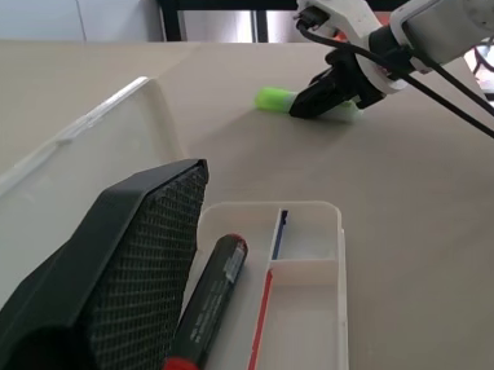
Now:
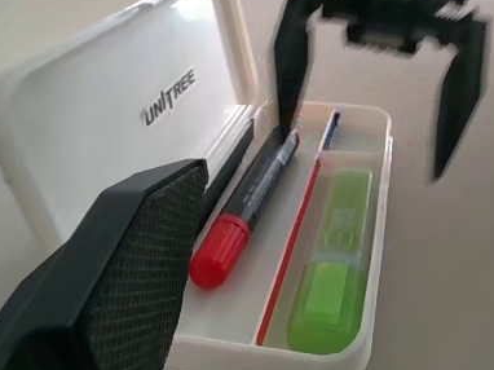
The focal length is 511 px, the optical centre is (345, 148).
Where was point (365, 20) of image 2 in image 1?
moved
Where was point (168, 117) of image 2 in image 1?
hidden
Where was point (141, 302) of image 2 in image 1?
on the gripper
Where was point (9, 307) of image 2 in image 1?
on the gripper
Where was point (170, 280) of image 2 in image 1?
on the gripper
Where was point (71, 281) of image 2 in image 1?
on the gripper
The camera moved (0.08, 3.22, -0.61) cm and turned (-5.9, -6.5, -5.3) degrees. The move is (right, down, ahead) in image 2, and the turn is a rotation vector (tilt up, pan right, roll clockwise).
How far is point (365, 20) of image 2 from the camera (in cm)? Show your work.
Match in image 1: it moved, so can't triangulate
Depth by eye ≈ 24.3 cm
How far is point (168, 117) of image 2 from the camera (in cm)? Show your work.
Match in image 1: hidden, so can't triangulate
Depth by eye ≈ 27.4 cm
